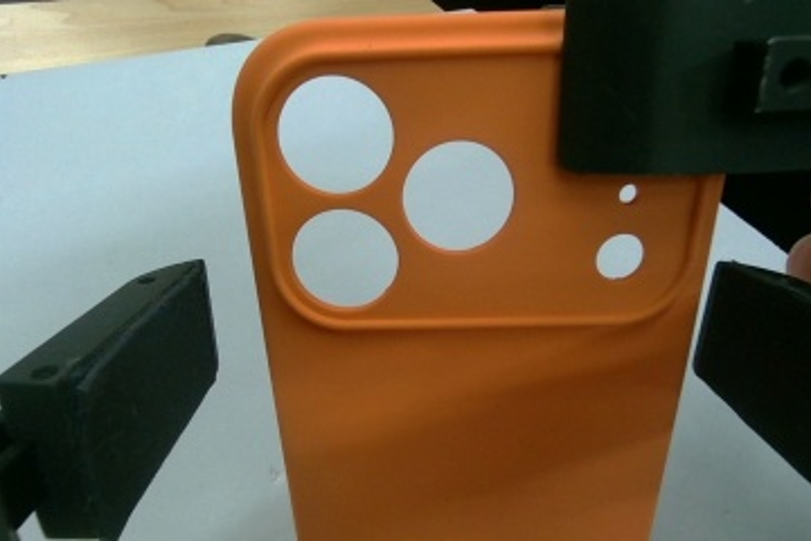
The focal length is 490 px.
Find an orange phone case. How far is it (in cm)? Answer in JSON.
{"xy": [478, 393], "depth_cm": 8.9}
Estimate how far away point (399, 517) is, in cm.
10.1
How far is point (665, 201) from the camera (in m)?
0.07
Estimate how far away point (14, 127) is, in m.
0.24
